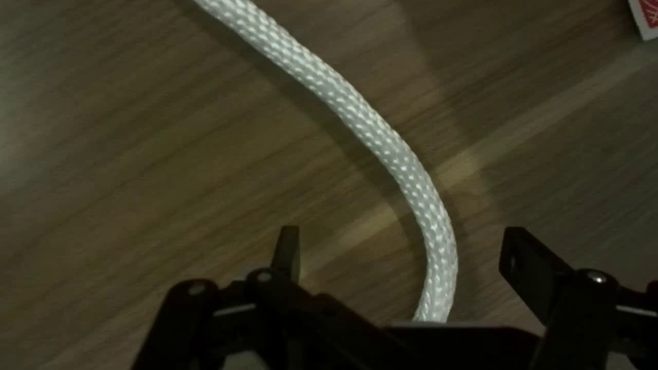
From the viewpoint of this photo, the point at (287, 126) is 0.166 m away.
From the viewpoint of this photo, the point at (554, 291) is 0.125 m away.
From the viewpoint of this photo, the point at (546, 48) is 0.180 m away.
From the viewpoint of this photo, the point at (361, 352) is 0.077 m away.
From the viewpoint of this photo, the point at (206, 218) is 0.164 m away.
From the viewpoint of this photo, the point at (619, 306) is 0.103 m away.
